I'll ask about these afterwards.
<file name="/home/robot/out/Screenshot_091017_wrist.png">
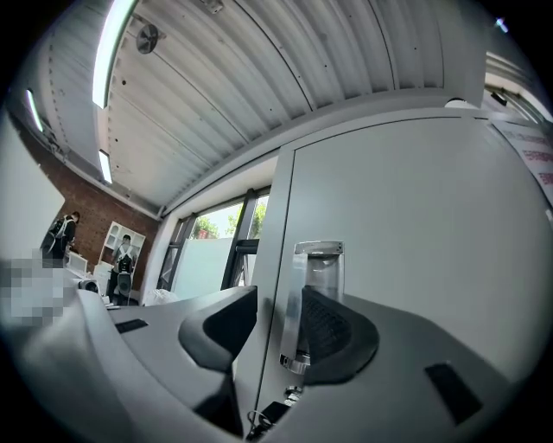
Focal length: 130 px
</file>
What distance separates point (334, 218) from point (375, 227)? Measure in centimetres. Around 3.6 cm.
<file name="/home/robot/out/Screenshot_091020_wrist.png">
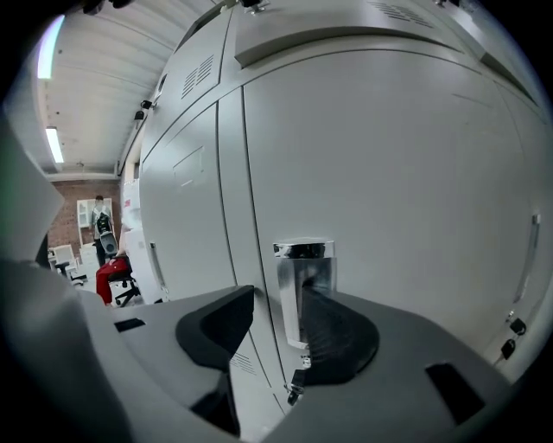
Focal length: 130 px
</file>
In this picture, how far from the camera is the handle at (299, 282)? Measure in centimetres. Around 9.2 cm.
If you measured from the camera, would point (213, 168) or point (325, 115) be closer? Point (325, 115).
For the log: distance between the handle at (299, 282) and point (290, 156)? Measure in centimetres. Around 8.9 cm.
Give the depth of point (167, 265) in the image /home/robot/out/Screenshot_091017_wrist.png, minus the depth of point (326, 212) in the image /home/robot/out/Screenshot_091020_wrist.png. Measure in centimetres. 236.4 cm.
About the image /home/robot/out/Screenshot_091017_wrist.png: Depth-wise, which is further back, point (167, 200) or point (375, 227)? Point (167, 200).
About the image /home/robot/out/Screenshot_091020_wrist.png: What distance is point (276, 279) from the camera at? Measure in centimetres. Around 10.2 cm.
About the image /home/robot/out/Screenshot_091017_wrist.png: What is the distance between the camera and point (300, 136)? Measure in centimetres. Around 96.6 cm.
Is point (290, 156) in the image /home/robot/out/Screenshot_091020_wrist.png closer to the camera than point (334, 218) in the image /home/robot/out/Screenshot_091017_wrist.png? Yes.
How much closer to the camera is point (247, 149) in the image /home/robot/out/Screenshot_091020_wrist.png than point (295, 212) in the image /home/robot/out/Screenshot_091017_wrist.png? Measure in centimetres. 3.6 cm.
